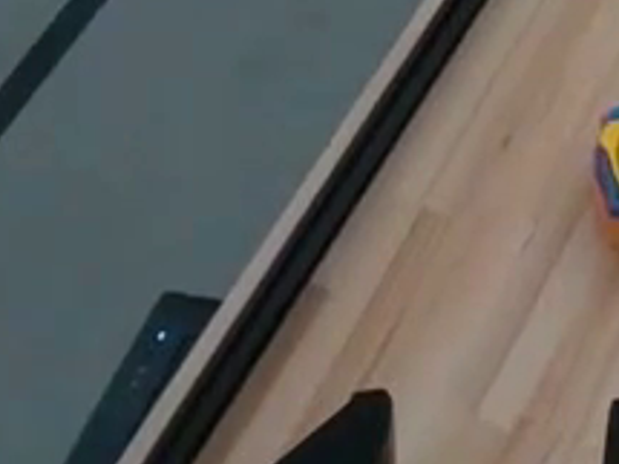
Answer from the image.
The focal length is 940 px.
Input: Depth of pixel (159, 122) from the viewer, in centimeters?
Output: Roughly 170.5 cm from the viewpoint.
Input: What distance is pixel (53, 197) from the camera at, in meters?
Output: Maybe 1.686 m.
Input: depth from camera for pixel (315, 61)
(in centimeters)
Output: It's 168.7 cm away.
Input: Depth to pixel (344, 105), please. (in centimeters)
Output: The camera is 163.2 cm from pixel (344, 105).
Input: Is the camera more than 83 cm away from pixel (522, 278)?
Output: no
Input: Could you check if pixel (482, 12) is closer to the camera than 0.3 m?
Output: no
